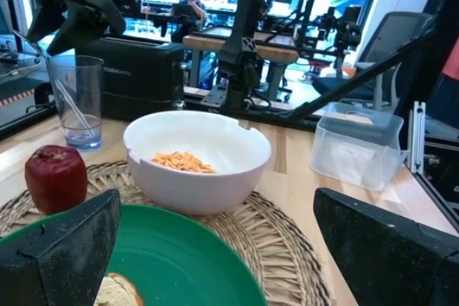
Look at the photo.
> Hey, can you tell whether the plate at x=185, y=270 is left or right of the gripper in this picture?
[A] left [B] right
A
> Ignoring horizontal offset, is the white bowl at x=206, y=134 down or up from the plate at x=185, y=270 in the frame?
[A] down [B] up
B
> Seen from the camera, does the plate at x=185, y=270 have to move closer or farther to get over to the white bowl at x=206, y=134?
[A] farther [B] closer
A
